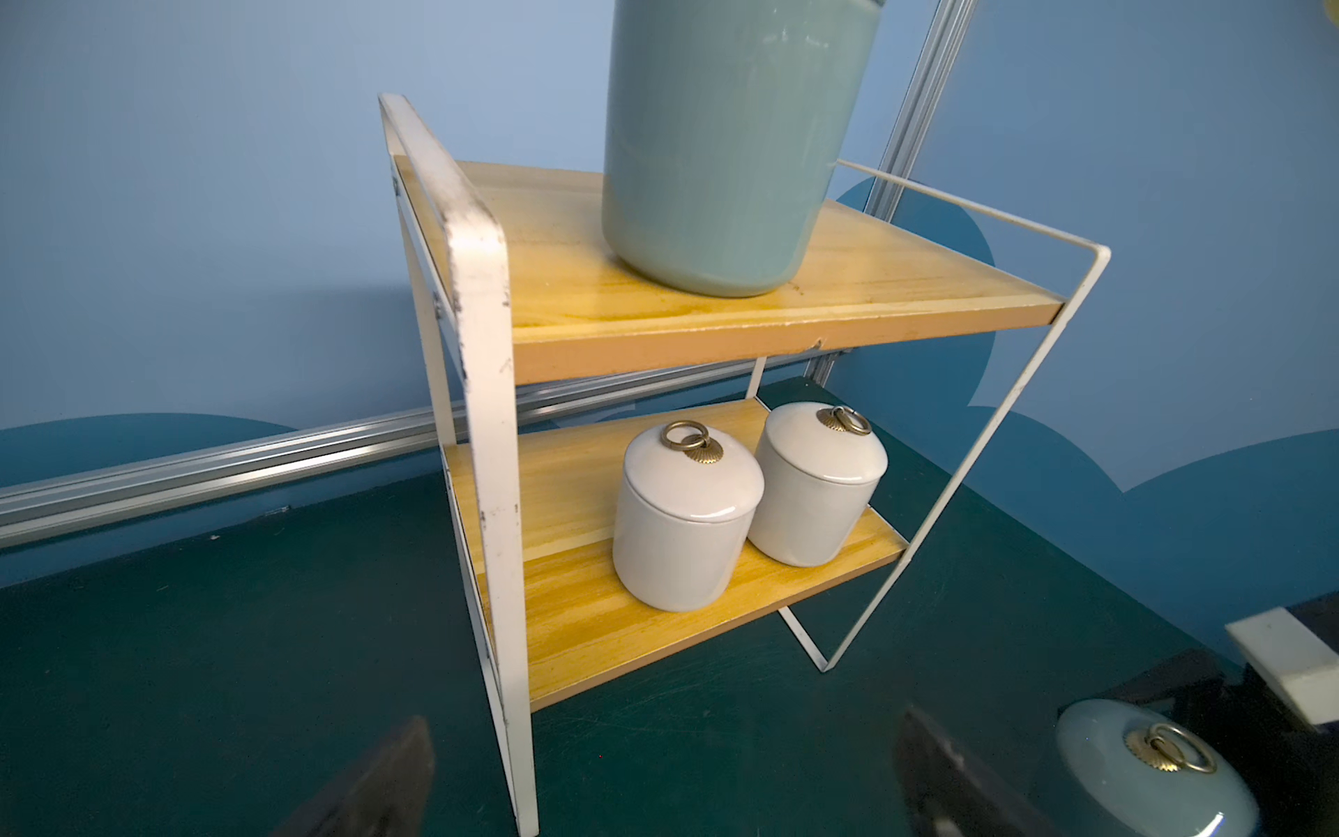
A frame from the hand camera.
* **approx. length of the white canister near x=690, y=492:** 9.6 cm
* **the white canister near x=690, y=492 or the grey-blue tea canister near x=732, y=77 farther away:** The white canister
* **object width the white canister near x=690, y=492:** 6.6 cm
